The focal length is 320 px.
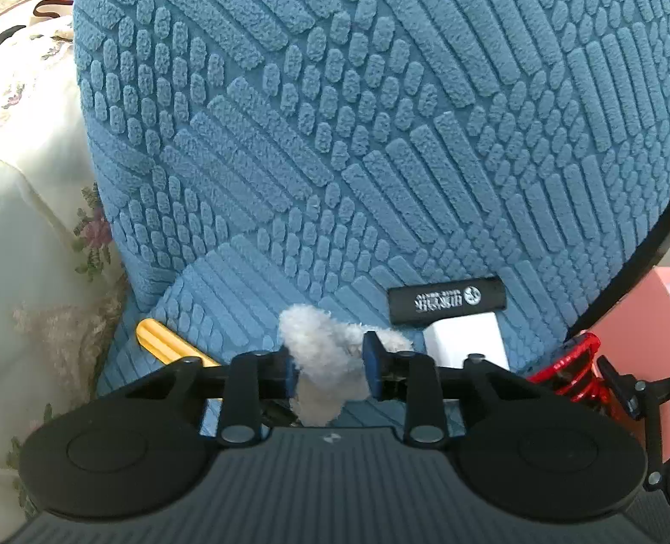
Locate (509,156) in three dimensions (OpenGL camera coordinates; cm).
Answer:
(9.0, 5.9, -13.9)

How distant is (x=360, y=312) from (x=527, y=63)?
0.178m

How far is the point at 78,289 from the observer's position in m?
0.156

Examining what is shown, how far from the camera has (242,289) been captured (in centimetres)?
20.3

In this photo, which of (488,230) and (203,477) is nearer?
(203,477)

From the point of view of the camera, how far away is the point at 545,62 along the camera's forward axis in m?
0.099

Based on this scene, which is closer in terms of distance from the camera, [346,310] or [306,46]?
[306,46]

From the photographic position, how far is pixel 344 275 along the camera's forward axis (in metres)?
0.200

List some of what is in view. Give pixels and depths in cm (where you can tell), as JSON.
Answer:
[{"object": "blue textured cushion", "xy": [376, 145], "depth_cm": 14.3}, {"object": "cream floral cloth", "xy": [38, 218]}]

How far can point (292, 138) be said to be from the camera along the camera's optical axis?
0.138 meters

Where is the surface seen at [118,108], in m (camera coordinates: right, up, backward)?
(-0.104, 0.078, -0.113)

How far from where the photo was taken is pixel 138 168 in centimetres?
14.0

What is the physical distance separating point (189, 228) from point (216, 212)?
23 mm

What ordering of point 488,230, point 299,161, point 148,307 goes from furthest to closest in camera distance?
point 148,307, point 488,230, point 299,161

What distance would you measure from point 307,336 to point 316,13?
0.133 meters

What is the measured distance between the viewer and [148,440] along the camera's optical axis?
51 millimetres

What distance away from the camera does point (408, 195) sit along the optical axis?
0.162 m

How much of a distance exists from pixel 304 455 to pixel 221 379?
0.044 m
